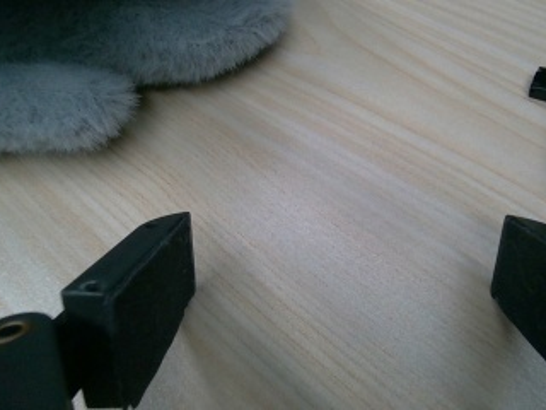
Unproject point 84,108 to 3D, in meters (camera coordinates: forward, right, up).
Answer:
(0.116, -0.056, 0.029)

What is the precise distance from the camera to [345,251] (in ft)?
0.354

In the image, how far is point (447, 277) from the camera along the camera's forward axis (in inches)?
3.99

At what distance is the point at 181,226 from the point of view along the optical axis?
0.080 metres

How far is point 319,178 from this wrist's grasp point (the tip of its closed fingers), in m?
0.018

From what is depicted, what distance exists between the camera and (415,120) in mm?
128

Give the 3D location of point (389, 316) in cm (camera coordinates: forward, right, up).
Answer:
(9.8, 3.2, -3.0)

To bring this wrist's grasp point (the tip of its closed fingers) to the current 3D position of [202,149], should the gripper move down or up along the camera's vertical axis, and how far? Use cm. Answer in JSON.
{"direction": "up", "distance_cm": 2.5}

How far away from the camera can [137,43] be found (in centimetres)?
13.3

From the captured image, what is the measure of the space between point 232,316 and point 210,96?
8.2cm

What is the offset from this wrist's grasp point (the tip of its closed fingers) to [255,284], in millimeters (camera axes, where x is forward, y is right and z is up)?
(-5, -24, -16)

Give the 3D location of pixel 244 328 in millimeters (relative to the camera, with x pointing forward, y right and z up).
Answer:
(101, -7, -33)

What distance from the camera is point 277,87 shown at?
140 millimetres

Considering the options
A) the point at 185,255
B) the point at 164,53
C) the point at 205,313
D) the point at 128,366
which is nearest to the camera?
the point at 128,366

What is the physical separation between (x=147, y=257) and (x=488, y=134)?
117 mm

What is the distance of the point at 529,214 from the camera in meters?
0.108

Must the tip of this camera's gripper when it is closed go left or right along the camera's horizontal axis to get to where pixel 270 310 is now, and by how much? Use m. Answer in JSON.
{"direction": "left", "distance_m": 0.020}

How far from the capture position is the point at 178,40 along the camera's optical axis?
0.432 feet

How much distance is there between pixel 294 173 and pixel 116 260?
0.068m

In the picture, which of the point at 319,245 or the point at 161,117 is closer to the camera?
the point at 319,245

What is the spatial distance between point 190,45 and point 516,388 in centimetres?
14.2

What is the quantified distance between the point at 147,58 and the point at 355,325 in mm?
112

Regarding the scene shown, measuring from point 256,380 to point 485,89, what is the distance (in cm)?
12.7

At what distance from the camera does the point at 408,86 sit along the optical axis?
0.136 metres

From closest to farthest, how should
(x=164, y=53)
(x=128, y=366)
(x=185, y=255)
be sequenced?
(x=128, y=366) < (x=185, y=255) < (x=164, y=53)

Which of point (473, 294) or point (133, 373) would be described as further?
point (473, 294)

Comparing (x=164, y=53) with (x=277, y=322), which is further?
(x=164, y=53)
